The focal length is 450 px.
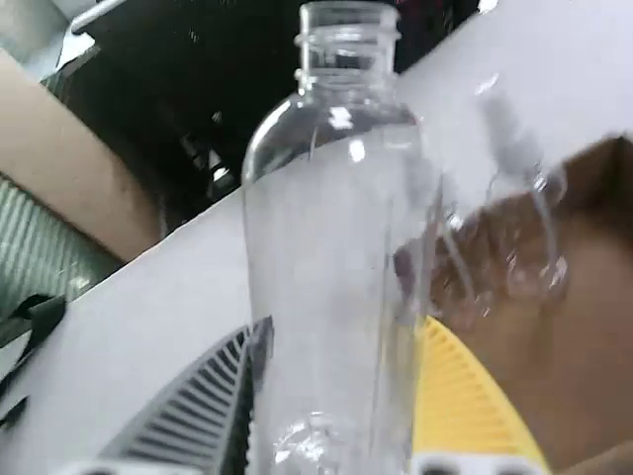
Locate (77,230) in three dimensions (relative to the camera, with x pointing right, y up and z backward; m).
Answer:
(-0.535, 0.019, -1.003)

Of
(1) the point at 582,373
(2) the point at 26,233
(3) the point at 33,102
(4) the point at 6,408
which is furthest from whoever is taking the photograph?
(3) the point at 33,102

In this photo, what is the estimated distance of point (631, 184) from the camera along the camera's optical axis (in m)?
0.277

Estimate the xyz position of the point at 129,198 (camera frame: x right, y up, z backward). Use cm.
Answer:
(-54.5, 11.7, -130.1)

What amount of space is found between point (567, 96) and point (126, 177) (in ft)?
4.111

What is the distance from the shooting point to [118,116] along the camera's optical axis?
1544 mm

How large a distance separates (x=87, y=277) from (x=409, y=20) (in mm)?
808

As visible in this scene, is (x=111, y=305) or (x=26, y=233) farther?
(x=26, y=233)

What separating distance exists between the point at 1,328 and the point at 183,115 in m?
0.358

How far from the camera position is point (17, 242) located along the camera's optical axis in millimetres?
833

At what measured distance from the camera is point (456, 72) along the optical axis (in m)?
0.458

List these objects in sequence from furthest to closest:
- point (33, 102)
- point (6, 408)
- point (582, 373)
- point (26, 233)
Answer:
1. point (33, 102)
2. point (26, 233)
3. point (6, 408)
4. point (582, 373)

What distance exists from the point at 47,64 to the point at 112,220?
0.582m

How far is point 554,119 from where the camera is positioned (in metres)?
0.369

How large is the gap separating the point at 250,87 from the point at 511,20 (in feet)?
1.073

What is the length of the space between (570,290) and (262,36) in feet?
1.485

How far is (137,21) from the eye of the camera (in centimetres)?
48.2

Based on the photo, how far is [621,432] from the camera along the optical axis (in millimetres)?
228

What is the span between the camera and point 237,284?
429mm

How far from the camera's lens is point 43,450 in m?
0.408

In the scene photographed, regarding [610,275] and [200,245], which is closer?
[610,275]

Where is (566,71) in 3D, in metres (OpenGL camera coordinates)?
(0.218, 0.145, -0.390)

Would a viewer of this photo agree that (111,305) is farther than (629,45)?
Yes
